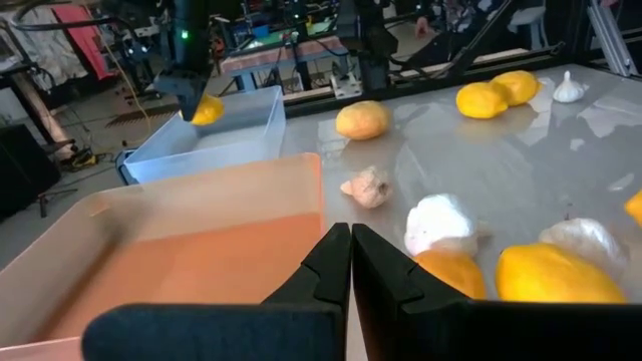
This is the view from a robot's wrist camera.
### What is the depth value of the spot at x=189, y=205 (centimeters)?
Maybe 34.4cm.

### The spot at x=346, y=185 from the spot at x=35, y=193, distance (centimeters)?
Roughly 335.2cm in a straight line.

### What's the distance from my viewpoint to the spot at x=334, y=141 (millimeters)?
About 494mm.

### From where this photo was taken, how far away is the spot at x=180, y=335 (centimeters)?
3.5cm or so.

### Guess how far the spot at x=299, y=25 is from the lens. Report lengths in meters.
It's roughly 1.673m from the lens.

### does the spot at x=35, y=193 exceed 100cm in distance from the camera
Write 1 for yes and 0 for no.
1

